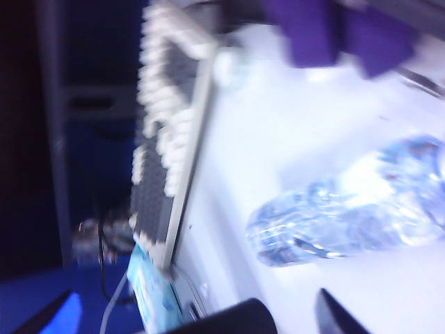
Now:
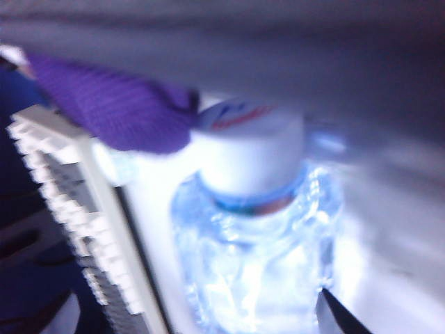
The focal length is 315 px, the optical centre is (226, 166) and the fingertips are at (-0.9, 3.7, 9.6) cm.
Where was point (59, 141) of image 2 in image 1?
[194, 38]
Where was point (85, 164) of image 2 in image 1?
[206, 64]
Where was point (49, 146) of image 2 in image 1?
[181, 38]
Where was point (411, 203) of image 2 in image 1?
out of view
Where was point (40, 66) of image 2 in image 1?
out of view
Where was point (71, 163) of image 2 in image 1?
[194, 59]
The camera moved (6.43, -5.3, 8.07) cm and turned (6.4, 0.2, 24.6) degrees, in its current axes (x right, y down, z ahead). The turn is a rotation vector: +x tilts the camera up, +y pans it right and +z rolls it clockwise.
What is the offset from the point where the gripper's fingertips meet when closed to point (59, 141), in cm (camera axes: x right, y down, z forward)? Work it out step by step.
Same point in image 1: (194, 38)
Lens distortion: small
Corrected for the turn = (194, 38) rotated by (-6.4, -0.2, -24.6) degrees = (153, 100)
Parallax in x = 153 − 59 = 94 px
Pixels from centre = 153 − 226 = -73 px
Depth = (focal length × move right − pixels from centre × move ahead) ÷ parallax = (315 × 6.43 − (-73) × 8.07) ÷ 94 = (2025.45 − (-589.11)) ÷ 94 = 2614.56 ÷ 94 = 27.8 cm
Right of the camera = (x − centre x) × depth ÷ focal length = (59 − 226) × 27.8 ÷ 315 = -14.7 cm
Down from the camera = (y − centre y) × depth ÷ focal length = (141 − 166) × 27.8 ÷ 315 = -2.2 cm
From the fingertips = (right, down, depth) − fingertips = (-14.7, -2.2, 27.8) − (-0.9, 3.7, 9.6) = (-13.8, -5.9, 18.2) cm
Is that point where the fingertips would close? no
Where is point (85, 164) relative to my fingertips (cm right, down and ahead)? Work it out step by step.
Same point in image 1: (206, 64)
Lens distortion: small
Corrected for the turn = (206, 64) rotated by (-6.4, -0.2, -24.6) degrees = (173, 118)
Parallax in x = 173 − 85 = 88 px
Pixels from centre = 173 − 226 = -53 px
Depth = (focal length × move right − pixels from centre × move ahead) ÷ parallax = (315 × 6.43 − (-53) × 8.07) ÷ 88 = (2025.45 − (-427.71)) ÷ 88 = 2453.16 ÷ 88 = 27.9 cm
Right of the camera ≈ -12.4 cm
Down from the camera ≈ -0.1 cm
From the fingertips = (right, down, depth) − fingertips = (-12.4, -0.1, 27.9) − (-0.9, 3.7, 9.6) = (-11.5, -3.8, 18.3) cm
Is that point where the fingertips would close? no
